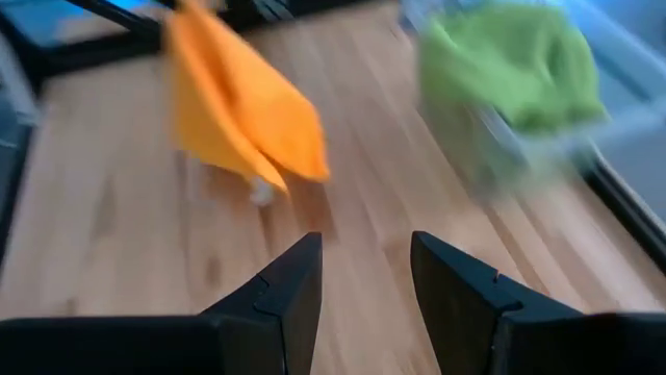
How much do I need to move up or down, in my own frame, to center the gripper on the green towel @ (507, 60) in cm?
5.7 cm up
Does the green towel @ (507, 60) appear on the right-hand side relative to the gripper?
yes
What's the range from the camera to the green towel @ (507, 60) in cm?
approx. 33.5 cm
